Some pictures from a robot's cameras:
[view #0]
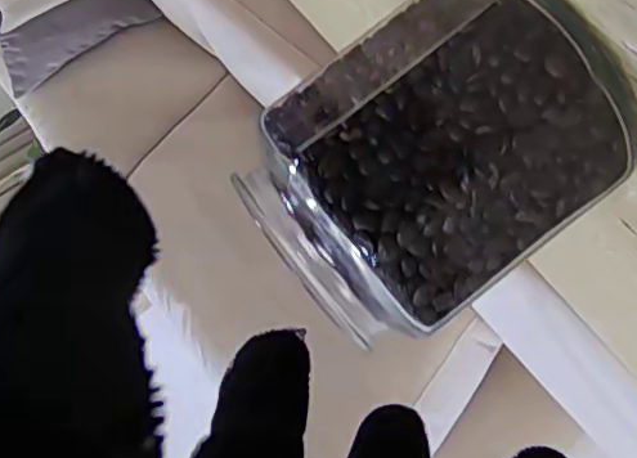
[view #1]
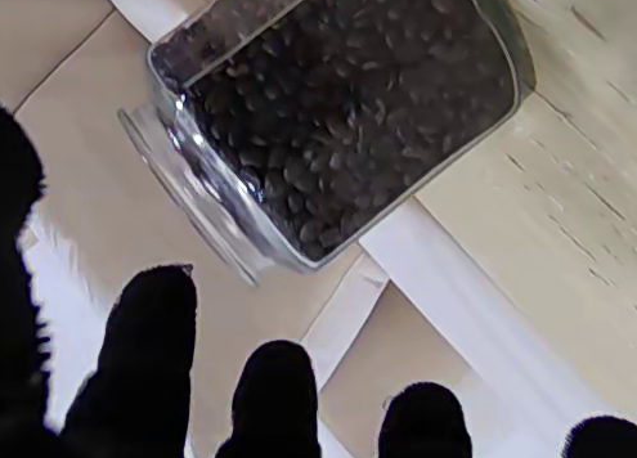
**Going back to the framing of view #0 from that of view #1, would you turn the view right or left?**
left

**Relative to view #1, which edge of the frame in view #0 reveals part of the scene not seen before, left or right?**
left

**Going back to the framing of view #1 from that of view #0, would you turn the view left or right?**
right

